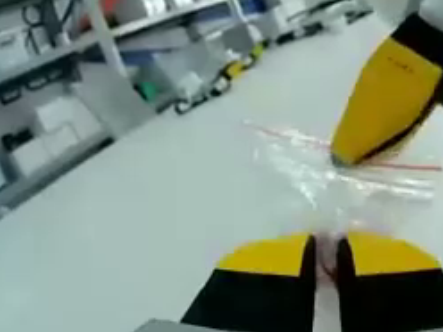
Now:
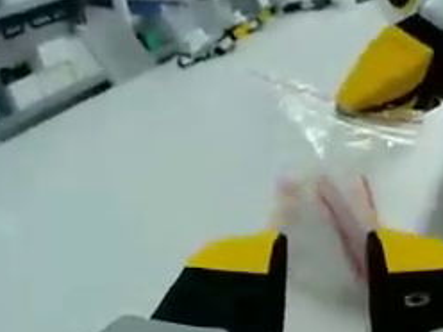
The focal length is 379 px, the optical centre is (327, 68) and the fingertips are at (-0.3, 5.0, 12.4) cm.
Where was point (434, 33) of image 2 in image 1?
[440, 40]
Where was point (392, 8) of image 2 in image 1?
out of view
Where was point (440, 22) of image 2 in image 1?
out of view
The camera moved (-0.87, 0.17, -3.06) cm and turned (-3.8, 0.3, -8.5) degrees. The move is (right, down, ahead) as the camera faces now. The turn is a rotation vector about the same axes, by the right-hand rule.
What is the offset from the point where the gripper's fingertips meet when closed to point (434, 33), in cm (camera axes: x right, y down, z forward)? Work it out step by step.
Same point in image 1: (440, 40)
Lens distortion: small
Without the rotation = (440, 40) rotated by (3.8, -0.3, 8.5) degrees = (443, 32)
Parallax in x = 443 - 434 = 9 px, too small to triangulate
Depth by eye ≈ 17.2 cm
Right of the camera ≈ 5.0 cm
Down from the camera ≈ -1.7 cm
Offset = (right, down, depth) - fingertips = (5.0, -1.7, 17.2) - (-0.3, 5.0, 12.4) = (5.3, -6.7, 4.8) cm
Would the fingertips close on that exact spot? no
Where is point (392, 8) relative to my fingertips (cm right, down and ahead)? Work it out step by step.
Same point in image 1: out of view, so can't triangulate
Depth by eye ≈ 26.3 cm
Right of the camera ≈ 4.6 cm
Down from the camera ≈ -4.3 cm
Offset = (right, down, depth) - fingertips = (4.6, -4.3, 26.3) - (-0.3, 5.0, 12.4) = (4.9, -9.3, 13.9) cm
Would the fingertips close on that exact spot? no
